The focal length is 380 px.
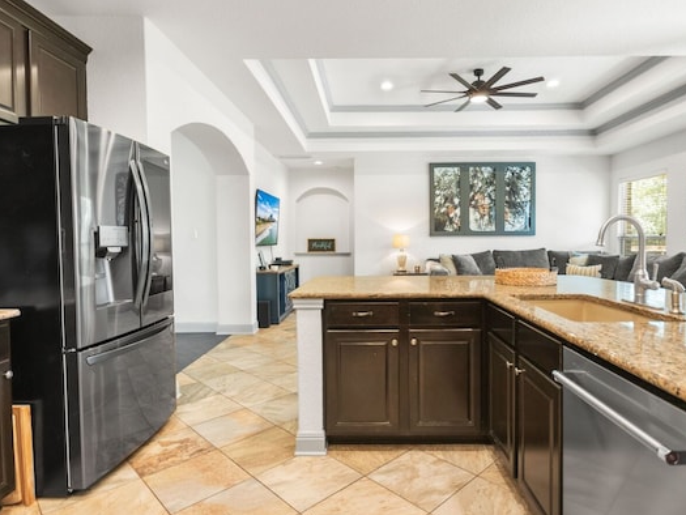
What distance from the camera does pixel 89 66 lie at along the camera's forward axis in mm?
2436

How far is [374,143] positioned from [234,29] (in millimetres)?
3753

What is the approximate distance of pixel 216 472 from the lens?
2045 millimetres

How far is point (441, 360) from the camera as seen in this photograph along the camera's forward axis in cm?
205

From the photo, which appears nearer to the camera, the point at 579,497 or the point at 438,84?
the point at 579,497

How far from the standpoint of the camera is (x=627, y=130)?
16.0 ft

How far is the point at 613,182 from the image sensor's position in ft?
19.7

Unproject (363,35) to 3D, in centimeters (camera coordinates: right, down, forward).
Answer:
(15, -151, 251)

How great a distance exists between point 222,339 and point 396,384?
3.11 meters

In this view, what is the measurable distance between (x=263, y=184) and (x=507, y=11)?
4114mm

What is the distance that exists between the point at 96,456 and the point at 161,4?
8.01 feet

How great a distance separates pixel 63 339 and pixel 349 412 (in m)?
1.44

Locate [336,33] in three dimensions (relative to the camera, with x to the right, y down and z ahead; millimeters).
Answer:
(-36, -1500, 2481)

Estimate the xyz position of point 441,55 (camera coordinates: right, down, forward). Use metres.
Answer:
(0.75, -1.53, 2.76)

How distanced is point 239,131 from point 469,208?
390cm

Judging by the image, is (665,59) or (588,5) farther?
(665,59)

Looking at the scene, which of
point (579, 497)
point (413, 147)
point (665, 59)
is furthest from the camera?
point (413, 147)

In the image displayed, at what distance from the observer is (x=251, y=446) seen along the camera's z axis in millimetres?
2288

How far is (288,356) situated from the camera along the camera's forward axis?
13.0 feet

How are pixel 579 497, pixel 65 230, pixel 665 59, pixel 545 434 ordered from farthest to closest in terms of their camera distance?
1. pixel 665 59
2. pixel 65 230
3. pixel 545 434
4. pixel 579 497

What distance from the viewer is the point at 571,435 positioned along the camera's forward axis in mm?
1199

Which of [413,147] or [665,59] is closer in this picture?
[665,59]

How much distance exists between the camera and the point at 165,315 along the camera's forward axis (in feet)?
8.01
